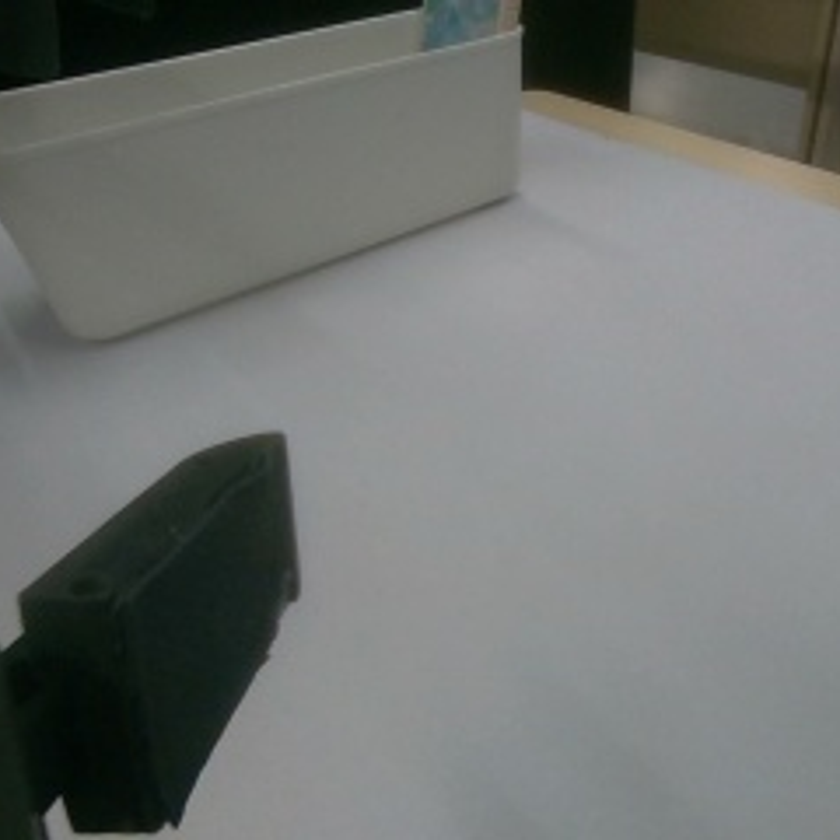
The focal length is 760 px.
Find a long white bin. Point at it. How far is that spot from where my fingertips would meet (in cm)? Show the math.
Where the fingertips would meet: pixel (594, 463), depth: about 11.2 cm
Long white bin: pixel (183, 176), depth: about 34.0 cm
Forward = object depth - fingertip depth = 34.0 - 11.2 = 22.8 cm
Right of the fingertips: about -16.6 cm
Down from the fingertips: about -11.6 cm
Distance = sqrt(forward^2 + right^2 + down^2) = sqrt(22.8^2 + (-16.6)^2 + (-11.6)^2) = 30.5 cm
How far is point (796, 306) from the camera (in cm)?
36.0
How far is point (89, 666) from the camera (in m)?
0.061
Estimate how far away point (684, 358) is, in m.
0.330
